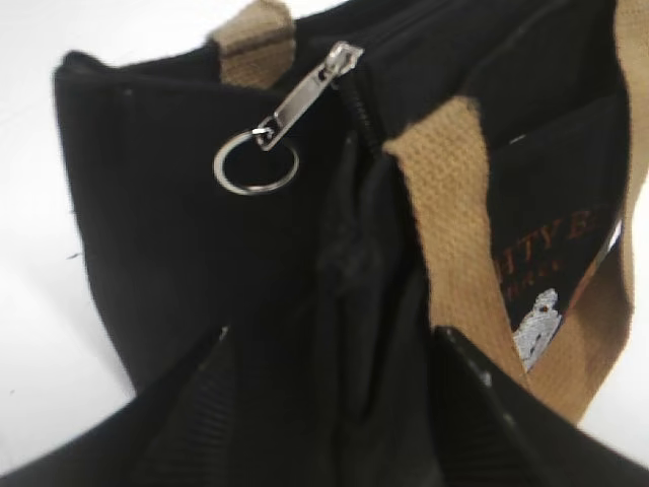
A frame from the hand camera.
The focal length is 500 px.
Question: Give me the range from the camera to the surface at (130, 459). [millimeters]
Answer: 67 millimeters

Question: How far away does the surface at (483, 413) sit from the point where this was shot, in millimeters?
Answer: 84 millimeters

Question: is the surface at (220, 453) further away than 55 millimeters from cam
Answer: yes

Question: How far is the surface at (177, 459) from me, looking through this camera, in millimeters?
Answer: 76 millimeters

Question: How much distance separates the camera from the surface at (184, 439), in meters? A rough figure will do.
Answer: 0.08 meters

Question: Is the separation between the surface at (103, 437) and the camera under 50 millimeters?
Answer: no

